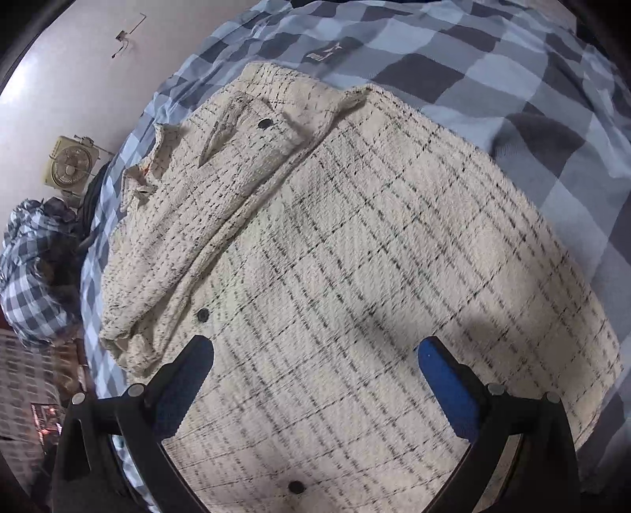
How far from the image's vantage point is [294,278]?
0.599 ft

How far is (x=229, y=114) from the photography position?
243 millimetres

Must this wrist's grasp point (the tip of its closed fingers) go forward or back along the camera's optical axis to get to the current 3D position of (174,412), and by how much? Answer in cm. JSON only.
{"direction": "back", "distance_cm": 6.6}

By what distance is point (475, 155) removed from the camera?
0.134 metres

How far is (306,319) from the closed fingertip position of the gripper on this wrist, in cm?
4.5

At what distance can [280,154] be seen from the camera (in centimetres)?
20.3

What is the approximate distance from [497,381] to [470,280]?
0.237 feet

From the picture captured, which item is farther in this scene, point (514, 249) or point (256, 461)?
point (256, 461)

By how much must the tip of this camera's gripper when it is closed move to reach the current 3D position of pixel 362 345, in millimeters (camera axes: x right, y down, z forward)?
(30, 14, 26)

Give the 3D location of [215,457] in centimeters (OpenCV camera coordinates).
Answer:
(-11.3, 21.1, 19.4)

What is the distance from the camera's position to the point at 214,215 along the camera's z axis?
0.220 metres

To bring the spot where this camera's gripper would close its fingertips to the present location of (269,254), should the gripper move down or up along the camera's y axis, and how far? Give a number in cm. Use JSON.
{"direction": "up", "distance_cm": 4.8}

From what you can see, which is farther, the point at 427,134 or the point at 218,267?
the point at 218,267

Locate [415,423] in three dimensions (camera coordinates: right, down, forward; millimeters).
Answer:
(67, 104, 130)

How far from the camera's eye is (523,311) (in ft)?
0.375

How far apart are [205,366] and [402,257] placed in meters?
0.132

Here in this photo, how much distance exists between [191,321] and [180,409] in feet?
0.597

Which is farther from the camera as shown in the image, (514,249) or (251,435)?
(251,435)

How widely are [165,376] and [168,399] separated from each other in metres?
0.010

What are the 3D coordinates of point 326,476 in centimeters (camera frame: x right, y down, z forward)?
(0.9, 16.8, 14.4)

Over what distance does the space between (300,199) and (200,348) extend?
0.452ft

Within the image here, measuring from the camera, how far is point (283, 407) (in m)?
0.170

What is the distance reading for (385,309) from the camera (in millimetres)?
153

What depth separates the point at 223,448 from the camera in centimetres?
18.9

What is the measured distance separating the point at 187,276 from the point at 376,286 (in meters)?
0.187
